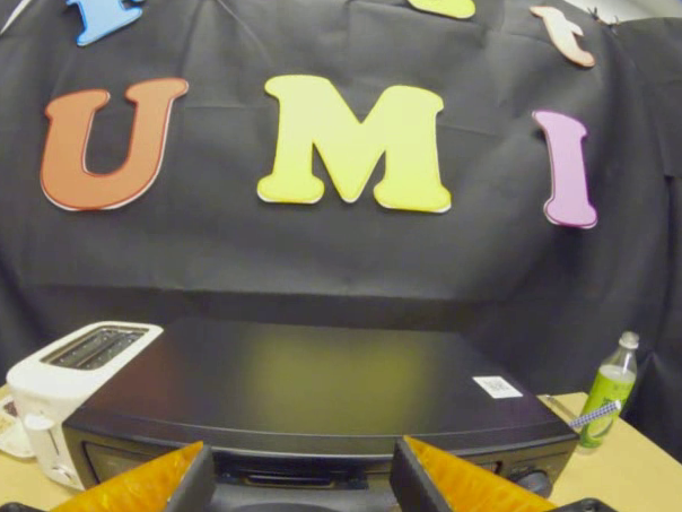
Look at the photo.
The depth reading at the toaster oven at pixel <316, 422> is 19 centimetres.
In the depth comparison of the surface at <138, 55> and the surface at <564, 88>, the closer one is the surface at <138, 55>.
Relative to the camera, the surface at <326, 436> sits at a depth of 18 centimetres.
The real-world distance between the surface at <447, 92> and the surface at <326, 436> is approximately 80 centimetres.
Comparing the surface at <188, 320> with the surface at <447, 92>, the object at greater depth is the surface at <447, 92>.
